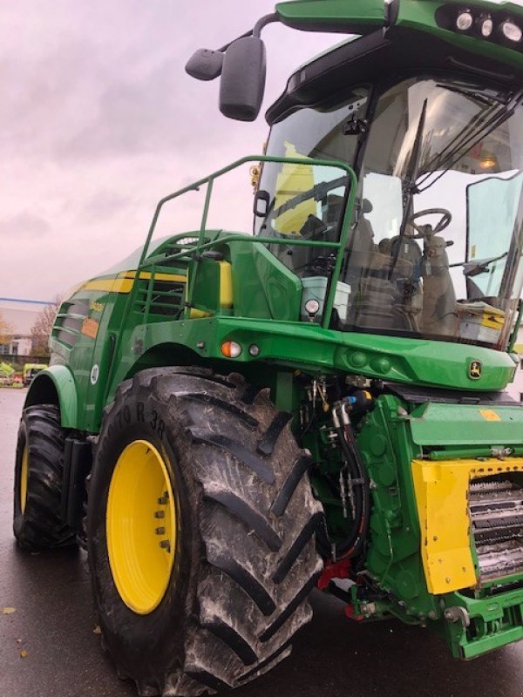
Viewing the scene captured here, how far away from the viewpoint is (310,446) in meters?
2.90

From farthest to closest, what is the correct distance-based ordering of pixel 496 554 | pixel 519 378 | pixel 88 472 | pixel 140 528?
pixel 519 378 → pixel 88 472 → pixel 140 528 → pixel 496 554

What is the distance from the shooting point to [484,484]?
2.72 metres

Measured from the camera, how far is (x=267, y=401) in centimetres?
263

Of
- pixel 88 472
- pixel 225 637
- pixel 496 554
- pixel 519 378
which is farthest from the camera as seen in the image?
pixel 519 378

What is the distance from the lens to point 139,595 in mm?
2818

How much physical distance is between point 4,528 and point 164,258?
3.50 meters

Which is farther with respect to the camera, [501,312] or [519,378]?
[519,378]

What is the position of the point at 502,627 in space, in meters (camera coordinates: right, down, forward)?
(0.96, 1.11, 2.36)

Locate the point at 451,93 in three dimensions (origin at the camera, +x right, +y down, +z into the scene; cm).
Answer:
(92, -123, 285)

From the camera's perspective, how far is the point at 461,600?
7.16 ft

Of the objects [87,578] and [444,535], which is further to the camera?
[87,578]

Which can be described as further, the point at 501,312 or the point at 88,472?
the point at 88,472

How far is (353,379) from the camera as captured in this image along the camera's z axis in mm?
2582

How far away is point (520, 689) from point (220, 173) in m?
2.92

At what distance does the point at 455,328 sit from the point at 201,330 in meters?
1.28

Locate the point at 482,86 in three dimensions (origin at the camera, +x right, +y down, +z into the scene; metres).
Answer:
(1.07, -1.27, 2.88)

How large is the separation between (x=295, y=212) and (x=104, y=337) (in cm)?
172

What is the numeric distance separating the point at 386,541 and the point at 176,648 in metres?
0.91

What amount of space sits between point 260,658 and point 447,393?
1.38 metres

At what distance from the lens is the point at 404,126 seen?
2865 millimetres

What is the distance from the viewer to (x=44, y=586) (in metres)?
4.09

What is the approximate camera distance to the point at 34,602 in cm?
379
